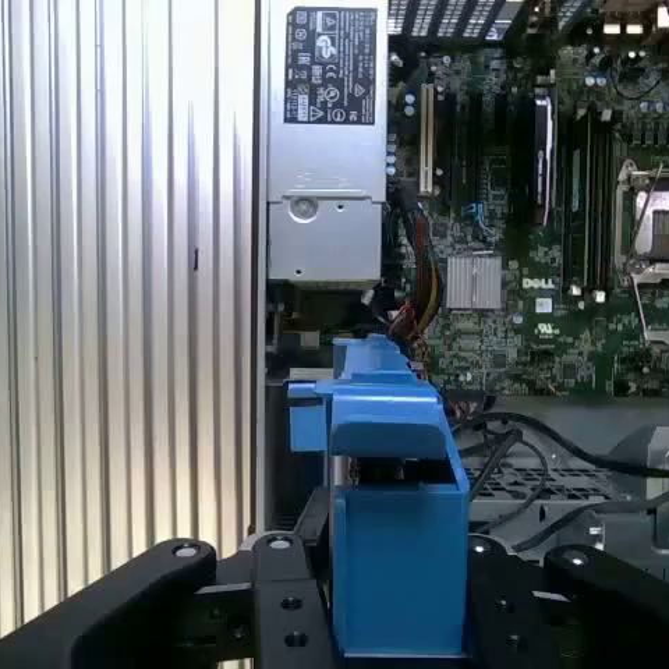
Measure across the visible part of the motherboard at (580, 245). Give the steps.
True span ~ 27.5 cm
Opposite edges: (580, 48), (580, 393)
Apparent span = 393 - 48 = 345 px
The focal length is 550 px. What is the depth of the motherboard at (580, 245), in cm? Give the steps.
Depth = focal length * true span / apparent span = 550 * 27.5 / 345 = 43.8 cm
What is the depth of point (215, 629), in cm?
10.7
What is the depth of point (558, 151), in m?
0.435
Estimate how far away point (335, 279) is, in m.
0.307
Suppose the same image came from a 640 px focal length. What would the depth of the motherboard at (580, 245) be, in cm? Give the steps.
Depth = focal length * true span / apparent span = 640 * 27.5 / 345 = 51.0 cm
